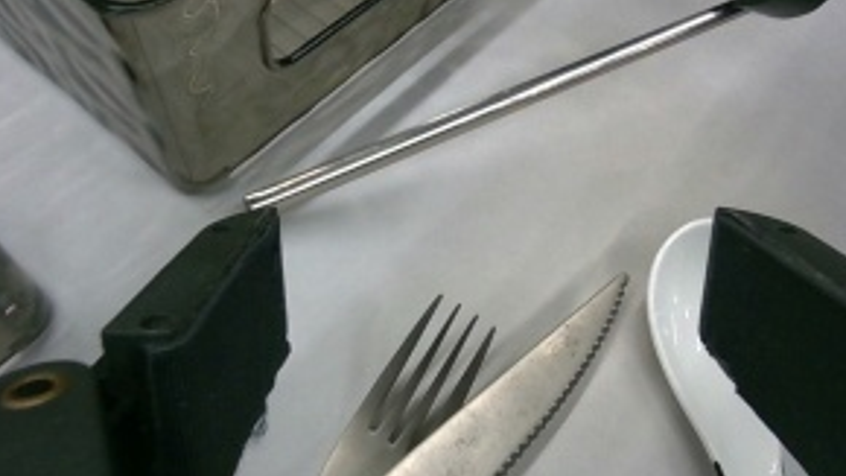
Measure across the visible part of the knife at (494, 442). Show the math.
Physical size ≈ 1.8 cm
Edges: (465, 410), (516, 465)
Apparent size = √((516 − 465)² + (465 − 410)²) = 75 px
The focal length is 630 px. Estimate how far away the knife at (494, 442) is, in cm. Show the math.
Depth = focal length × physical size ÷ apparent size = 630 × 1.8 ÷ 75 = 15.1 cm
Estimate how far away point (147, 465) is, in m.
0.067
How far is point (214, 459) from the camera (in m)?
0.075
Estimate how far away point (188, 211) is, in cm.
19.0
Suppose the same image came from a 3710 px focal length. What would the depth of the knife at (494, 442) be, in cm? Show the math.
Depth = focal length × physical size ÷ apparent size = 3710 × 1.8 ÷ 75 = 89.0 cm
